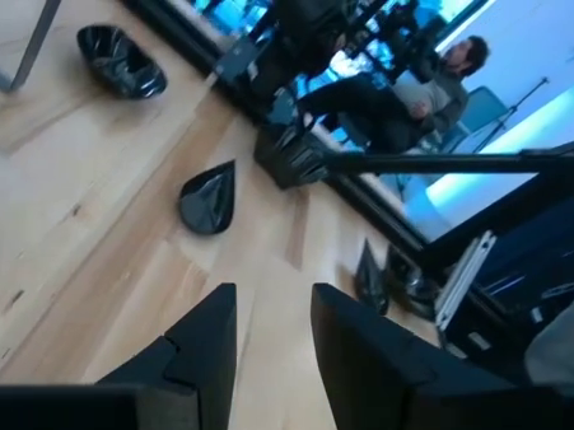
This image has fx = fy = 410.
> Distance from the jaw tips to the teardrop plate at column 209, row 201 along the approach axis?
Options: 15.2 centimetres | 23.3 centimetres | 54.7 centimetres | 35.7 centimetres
23.3 centimetres
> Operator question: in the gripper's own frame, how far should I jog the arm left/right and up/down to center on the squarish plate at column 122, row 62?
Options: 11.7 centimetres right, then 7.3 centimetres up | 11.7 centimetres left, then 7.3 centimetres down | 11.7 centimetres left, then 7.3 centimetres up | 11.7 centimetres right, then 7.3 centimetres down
11.7 centimetres left, then 7.3 centimetres up
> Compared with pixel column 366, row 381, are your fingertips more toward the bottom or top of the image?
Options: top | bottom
top
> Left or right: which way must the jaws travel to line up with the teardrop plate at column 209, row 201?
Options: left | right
left
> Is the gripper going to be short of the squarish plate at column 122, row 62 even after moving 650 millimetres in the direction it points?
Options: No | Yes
No
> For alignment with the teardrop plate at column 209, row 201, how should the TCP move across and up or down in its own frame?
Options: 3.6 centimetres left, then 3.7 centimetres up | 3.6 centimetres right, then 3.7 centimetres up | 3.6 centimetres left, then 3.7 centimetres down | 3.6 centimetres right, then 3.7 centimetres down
3.6 centimetres left, then 3.7 centimetres down
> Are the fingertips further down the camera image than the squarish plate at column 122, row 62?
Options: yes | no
yes
